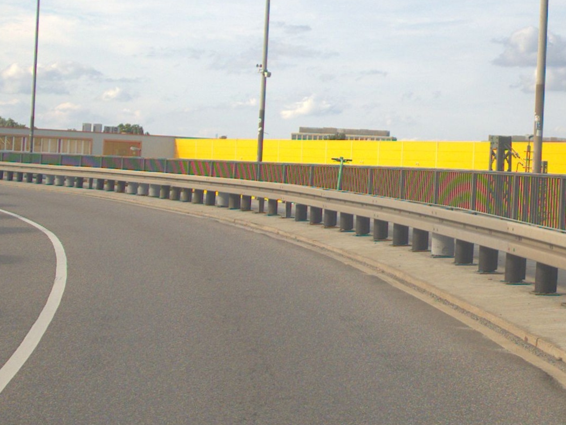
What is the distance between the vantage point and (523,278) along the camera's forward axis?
1867 centimetres

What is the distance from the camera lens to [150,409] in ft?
34.5

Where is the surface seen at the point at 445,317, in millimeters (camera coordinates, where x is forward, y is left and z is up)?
(16206, -1429, -918)

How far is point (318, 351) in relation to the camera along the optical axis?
534 inches

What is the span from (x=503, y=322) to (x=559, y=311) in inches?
21.8

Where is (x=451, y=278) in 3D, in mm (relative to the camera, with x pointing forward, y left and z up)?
(19711, -1797, -699)

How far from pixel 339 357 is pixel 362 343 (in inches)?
40.1

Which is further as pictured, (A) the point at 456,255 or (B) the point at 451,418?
(A) the point at 456,255

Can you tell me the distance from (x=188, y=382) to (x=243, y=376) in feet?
1.32

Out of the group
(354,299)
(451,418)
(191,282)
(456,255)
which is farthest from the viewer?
(456,255)

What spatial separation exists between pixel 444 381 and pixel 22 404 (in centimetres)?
285

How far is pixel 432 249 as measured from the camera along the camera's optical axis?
2385 centimetres

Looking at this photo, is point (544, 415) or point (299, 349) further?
point (299, 349)

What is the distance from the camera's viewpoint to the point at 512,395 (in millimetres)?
11336

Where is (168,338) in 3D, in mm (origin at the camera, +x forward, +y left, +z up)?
(14479, 889, -973)

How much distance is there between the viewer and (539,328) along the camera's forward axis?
14585 mm

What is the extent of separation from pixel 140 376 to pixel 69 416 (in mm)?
1599

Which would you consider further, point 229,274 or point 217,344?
point 229,274

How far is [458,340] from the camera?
46.8 ft

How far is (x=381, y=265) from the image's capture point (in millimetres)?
22519

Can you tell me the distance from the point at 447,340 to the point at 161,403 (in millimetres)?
4076

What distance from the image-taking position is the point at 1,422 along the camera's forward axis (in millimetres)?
9991

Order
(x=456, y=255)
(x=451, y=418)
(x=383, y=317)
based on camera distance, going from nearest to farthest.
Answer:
(x=451, y=418), (x=383, y=317), (x=456, y=255)
